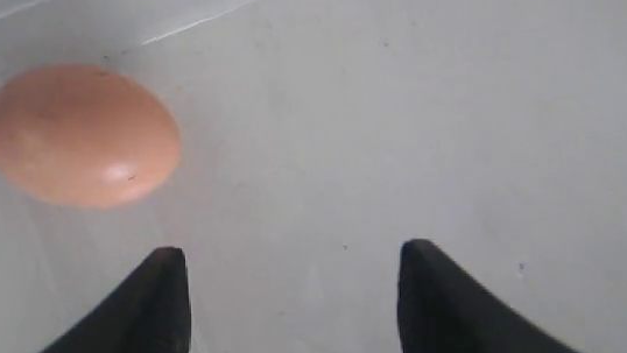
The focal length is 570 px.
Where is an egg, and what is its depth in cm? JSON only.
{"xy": [80, 134], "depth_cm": 15.7}
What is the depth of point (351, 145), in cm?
21.6
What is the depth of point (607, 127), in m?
0.227
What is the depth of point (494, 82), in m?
0.224
